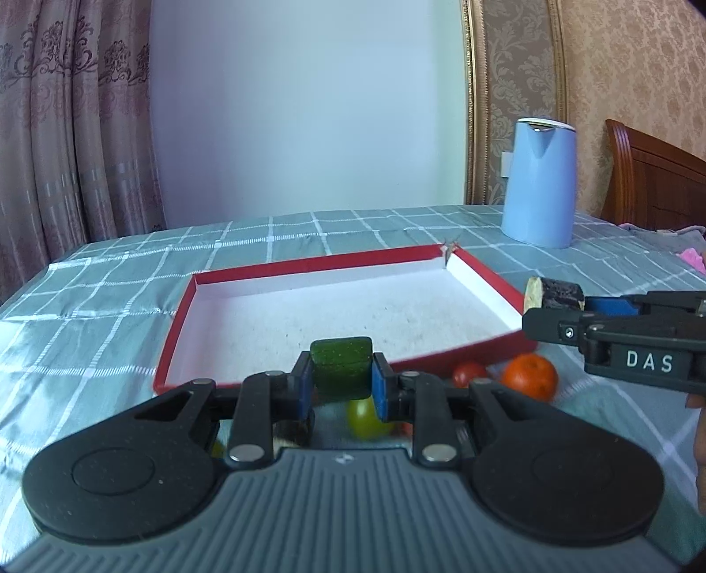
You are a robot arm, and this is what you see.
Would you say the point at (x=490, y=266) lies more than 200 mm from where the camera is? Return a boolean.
True
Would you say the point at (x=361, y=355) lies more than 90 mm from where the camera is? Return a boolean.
True
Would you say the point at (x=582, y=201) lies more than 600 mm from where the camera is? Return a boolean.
True
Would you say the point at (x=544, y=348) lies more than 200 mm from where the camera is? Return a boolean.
True
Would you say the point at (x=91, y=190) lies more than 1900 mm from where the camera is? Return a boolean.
False
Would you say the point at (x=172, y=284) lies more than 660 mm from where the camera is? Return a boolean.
False
